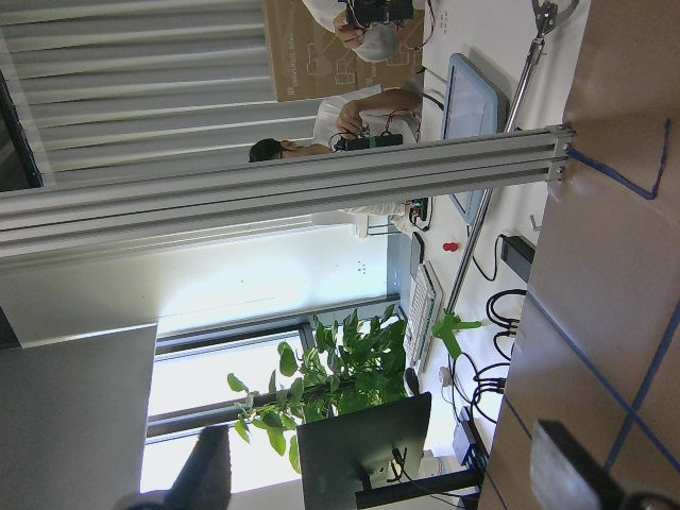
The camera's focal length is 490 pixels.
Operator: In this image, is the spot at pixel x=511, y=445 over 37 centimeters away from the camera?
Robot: yes
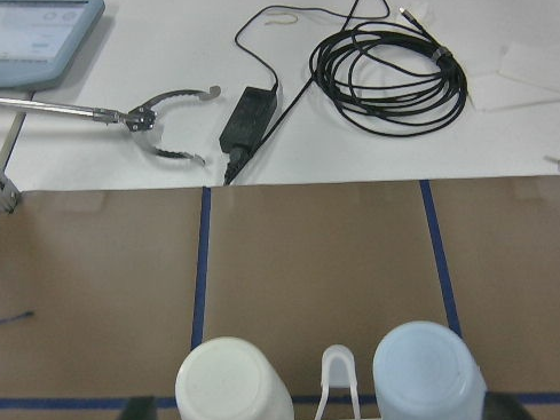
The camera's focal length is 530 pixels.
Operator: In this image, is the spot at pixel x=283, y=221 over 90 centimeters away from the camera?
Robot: no
